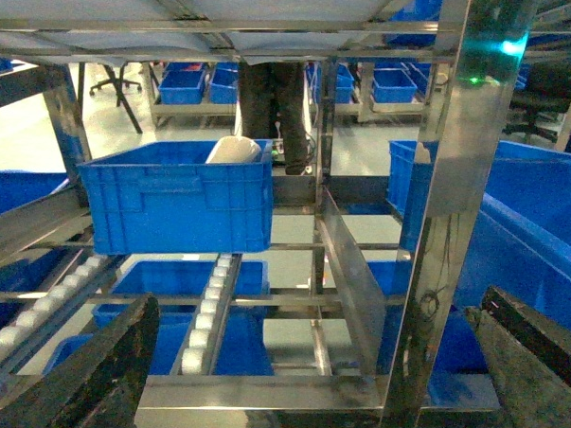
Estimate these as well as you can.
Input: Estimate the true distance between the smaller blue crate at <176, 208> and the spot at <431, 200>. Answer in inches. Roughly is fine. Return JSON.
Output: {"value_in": 19}
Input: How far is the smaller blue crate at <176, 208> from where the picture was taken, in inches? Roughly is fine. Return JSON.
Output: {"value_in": 25}
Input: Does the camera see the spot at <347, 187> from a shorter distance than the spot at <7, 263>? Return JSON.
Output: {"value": false}
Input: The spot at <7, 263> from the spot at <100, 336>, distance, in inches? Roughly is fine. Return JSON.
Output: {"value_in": 32}
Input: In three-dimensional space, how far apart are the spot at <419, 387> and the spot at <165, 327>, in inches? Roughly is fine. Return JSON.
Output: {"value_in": 28}
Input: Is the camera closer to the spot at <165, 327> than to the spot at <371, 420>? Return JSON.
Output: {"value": false}
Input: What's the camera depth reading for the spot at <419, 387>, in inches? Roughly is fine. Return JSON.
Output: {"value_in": 12}
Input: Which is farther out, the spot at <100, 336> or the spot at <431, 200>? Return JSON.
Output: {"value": "spot at <431, 200>"}
